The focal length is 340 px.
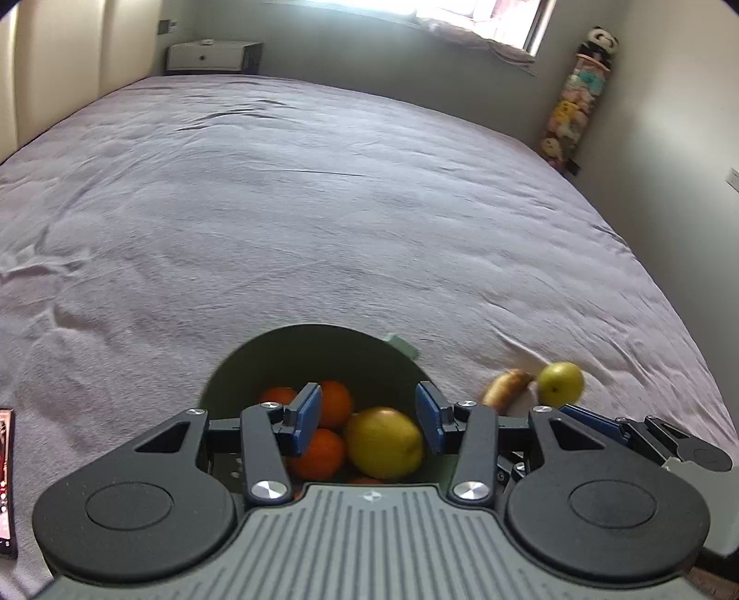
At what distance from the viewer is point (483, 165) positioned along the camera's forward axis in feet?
3.123

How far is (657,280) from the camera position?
1.392m

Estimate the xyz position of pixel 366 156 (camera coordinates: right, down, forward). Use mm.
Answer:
(-11, -363, 766)

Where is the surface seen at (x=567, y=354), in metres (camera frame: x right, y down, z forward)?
(0.287, 0.067, 0.444)

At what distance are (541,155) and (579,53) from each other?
0.907 meters

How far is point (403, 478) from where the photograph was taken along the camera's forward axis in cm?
27.2

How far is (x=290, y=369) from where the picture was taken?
0.296m

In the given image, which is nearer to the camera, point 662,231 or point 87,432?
point 87,432

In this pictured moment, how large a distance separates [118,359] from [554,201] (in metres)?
1.130

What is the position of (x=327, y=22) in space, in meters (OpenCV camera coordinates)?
(-0.271, -1.750, 1.554)

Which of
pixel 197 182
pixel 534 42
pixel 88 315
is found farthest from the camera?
pixel 534 42

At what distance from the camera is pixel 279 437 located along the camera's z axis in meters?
0.097

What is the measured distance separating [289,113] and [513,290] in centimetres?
82.2

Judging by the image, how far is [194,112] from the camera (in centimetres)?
78.8

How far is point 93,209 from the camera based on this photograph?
0.417 m

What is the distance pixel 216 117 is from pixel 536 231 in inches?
34.84

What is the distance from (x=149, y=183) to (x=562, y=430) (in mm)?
669

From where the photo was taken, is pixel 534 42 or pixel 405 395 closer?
pixel 405 395

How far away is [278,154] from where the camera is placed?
2.204 feet

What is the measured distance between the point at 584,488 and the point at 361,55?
232.1 cm

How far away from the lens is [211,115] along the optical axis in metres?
0.789

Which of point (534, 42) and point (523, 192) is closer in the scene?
point (523, 192)

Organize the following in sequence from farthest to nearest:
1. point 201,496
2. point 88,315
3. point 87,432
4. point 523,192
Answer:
point 523,192 > point 88,315 > point 87,432 > point 201,496
